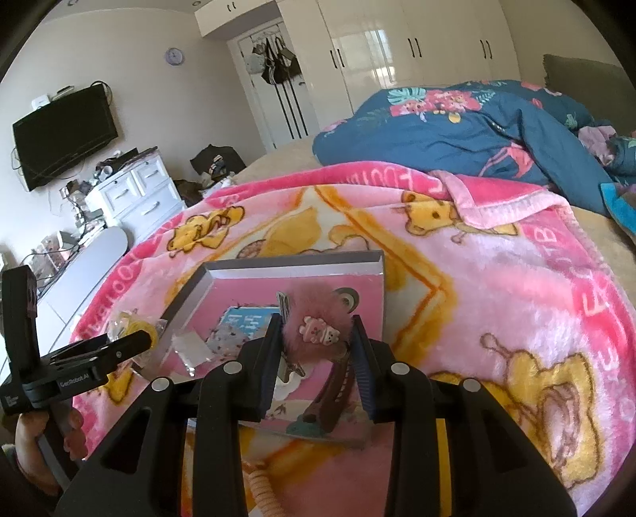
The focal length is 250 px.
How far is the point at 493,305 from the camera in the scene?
223mm

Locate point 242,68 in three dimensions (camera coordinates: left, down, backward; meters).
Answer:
(1.019, -2.666, -2.488)

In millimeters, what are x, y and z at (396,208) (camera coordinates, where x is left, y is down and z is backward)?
(-141, -93, -409)

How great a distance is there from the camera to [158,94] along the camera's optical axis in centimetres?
146.8

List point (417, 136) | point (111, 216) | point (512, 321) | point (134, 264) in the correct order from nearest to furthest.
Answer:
point (512, 321) < point (417, 136) < point (134, 264) < point (111, 216)

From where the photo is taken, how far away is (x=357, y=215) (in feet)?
1.45

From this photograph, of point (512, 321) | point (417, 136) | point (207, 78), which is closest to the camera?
point (512, 321)

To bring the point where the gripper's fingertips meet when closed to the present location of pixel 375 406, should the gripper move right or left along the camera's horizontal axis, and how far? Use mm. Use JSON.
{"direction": "right", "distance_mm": 17}

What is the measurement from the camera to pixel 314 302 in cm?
10.9

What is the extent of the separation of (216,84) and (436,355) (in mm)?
3247

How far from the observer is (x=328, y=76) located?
199.8 centimetres

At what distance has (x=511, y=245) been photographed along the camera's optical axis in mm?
270

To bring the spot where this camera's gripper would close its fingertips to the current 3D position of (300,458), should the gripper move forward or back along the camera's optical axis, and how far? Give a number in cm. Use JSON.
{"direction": "forward", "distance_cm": 3.4}

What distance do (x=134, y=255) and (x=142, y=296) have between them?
16.1cm

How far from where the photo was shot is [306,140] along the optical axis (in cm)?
141.7

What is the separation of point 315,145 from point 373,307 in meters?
0.74

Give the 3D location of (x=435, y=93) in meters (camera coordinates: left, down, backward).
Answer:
(-0.292, -0.411, -0.439)

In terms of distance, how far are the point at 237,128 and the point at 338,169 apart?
2.79 m

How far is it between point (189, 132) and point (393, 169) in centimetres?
230.9

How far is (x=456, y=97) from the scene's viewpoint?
376 mm

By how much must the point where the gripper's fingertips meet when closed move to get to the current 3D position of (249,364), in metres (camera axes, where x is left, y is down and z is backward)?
(0.025, 0.001, 0.048)

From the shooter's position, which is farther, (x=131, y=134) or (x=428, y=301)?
(x=131, y=134)

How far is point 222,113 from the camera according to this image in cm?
236.1

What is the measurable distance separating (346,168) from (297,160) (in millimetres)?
587

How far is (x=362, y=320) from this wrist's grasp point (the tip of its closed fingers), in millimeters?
157

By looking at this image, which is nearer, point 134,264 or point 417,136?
point 417,136

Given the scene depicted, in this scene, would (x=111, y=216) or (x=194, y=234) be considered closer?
(x=194, y=234)
